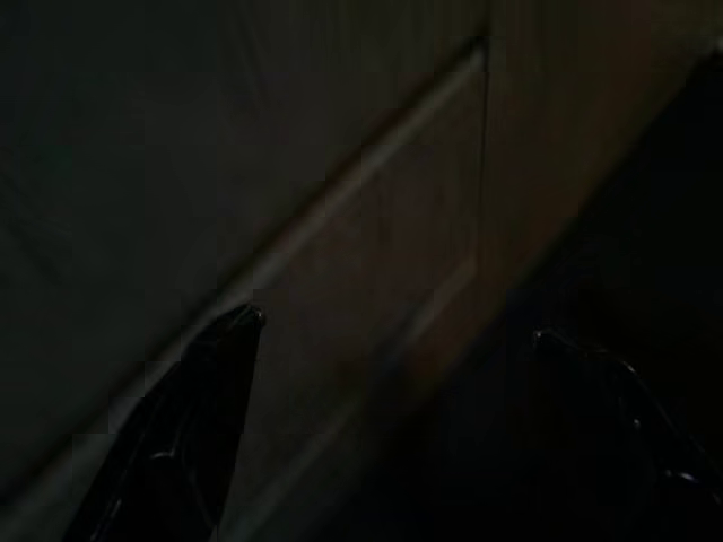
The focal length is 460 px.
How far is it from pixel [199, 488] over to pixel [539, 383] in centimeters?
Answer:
7.3 centimeters
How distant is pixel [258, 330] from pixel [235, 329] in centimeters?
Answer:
1.3 centimeters
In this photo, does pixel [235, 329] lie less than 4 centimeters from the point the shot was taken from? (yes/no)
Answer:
No
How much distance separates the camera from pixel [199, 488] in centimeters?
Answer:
7.6 centimeters
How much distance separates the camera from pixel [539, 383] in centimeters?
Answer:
10.3 centimeters
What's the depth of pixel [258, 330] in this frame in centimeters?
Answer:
10.8 centimeters
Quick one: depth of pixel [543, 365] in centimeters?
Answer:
10.3 centimeters
